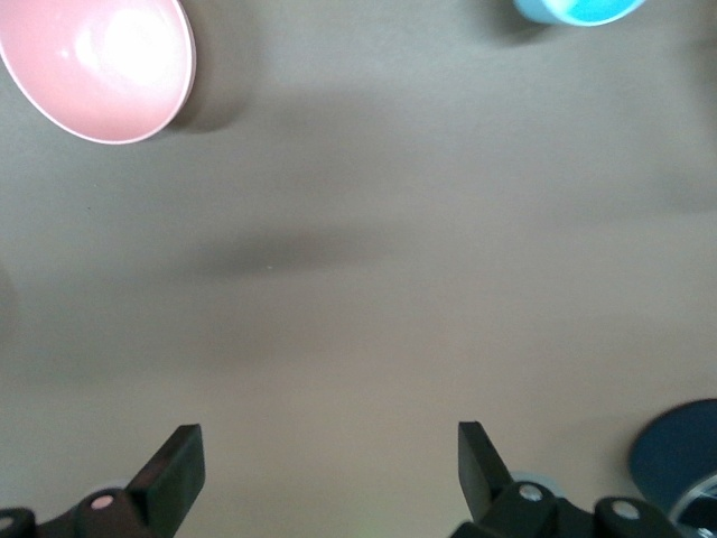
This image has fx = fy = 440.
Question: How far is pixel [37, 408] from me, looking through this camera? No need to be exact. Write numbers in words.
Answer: Fifty-one centimetres

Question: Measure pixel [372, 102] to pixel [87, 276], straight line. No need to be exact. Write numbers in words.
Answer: Thirty-three centimetres

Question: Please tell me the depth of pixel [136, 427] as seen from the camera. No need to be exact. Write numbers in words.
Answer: Fifty-two centimetres

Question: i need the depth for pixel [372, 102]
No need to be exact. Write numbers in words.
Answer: Thirty-six centimetres

